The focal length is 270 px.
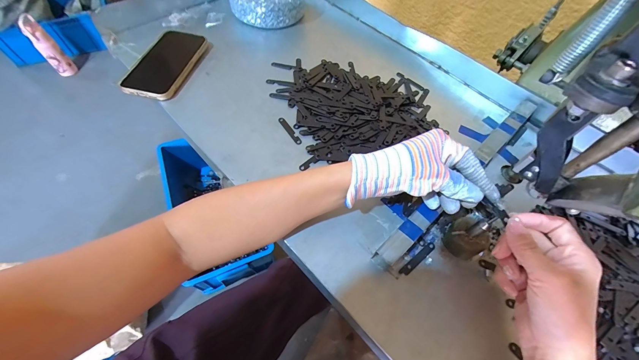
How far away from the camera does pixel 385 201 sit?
0.322m

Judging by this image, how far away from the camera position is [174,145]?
1100 millimetres

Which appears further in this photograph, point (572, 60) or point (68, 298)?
point (68, 298)

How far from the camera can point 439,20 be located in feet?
3.611

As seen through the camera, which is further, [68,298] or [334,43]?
[334,43]

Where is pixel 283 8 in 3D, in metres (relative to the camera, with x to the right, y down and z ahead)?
(-0.063, -0.300, 0.472)

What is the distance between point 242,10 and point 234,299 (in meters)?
0.515

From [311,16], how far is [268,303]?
0.554 m

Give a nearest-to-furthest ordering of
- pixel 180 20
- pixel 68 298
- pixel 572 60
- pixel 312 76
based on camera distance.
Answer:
pixel 572 60, pixel 68 298, pixel 312 76, pixel 180 20

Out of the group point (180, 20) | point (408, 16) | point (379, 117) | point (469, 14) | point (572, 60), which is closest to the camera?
point (572, 60)

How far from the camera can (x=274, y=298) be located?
0.495 m

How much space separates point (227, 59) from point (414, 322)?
444mm

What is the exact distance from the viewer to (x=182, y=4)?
484 millimetres

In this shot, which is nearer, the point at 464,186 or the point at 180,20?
the point at 464,186

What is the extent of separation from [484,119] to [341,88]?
8.81 inches

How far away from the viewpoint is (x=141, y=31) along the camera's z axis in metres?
0.472

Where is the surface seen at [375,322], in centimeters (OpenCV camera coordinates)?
(5.2, 13.3, 25.1)

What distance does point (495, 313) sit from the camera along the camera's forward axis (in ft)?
0.874

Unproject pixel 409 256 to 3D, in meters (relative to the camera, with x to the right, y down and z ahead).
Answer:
(0.097, 0.082, 0.289)

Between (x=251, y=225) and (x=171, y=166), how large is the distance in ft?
3.635

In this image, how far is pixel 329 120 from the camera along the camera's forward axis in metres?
0.369

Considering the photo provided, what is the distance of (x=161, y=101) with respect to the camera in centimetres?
37.6

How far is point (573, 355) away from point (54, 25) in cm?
211.9
